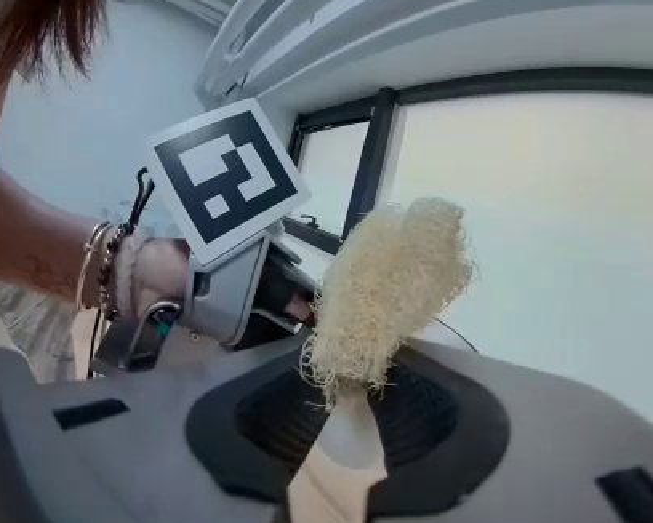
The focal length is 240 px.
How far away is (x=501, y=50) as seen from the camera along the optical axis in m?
0.52

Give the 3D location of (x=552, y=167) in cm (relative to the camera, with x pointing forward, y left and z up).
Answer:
(58.8, -78.6, 29.6)

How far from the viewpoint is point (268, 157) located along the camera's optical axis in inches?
4.37

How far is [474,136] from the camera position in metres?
0.81

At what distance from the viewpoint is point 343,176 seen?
138.5 centimetres

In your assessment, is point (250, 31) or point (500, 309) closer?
point (500, 309)

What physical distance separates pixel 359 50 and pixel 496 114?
706 millimetres

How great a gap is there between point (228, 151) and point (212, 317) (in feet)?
0.25

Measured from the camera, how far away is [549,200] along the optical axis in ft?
2.00

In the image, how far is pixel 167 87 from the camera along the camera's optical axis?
163.8 centimetres

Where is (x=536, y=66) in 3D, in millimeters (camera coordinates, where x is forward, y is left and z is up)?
(516, -785, 697)

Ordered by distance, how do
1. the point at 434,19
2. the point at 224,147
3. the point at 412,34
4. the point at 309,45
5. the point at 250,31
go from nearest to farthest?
the point at 224,147 < the point at 434,19 < the point at 412,34 < the point at 309,45 < the point at 250,31

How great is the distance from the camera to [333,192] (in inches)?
56.87

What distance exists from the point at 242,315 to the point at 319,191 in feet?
5.01

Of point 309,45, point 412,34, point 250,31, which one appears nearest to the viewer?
point 412,34

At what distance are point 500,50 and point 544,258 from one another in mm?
771

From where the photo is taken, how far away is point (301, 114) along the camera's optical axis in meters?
1.74

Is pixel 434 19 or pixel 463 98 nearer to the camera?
pixel 434 19

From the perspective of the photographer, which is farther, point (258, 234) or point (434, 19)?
point (434, 19)

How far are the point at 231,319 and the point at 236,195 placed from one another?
0.06m

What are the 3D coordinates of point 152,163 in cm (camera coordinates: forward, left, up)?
(8.9, 7.7, 3.9)

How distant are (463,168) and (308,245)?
3.382 feet

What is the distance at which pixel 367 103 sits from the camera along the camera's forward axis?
1193mm
